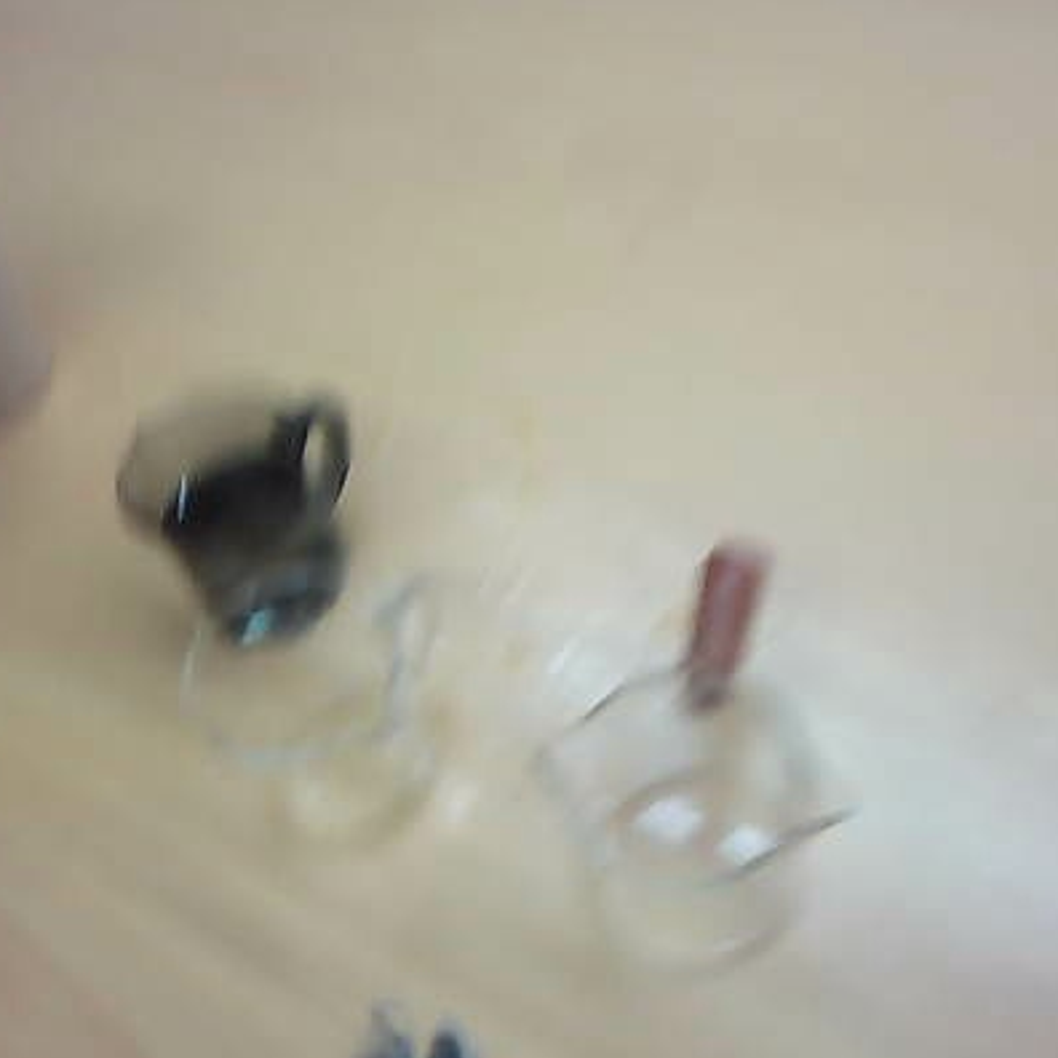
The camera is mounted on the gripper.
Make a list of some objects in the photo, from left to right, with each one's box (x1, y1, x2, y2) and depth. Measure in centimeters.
dark glass mug: [118, 393, 350, 647], 37.4 cm
clear glass mug: [179, 580, 438, 842], 38.0 cm
clear glass mug: [534, 668, 844, 967], 34.2 cm

